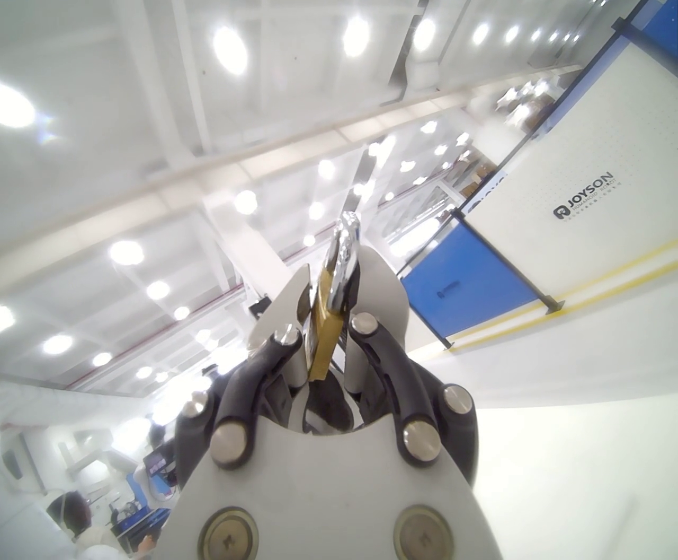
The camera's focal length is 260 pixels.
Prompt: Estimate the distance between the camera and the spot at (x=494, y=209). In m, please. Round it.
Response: 2.0 m

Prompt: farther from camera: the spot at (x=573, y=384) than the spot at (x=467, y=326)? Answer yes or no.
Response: No

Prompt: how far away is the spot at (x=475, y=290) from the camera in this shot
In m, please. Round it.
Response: 2.6 m

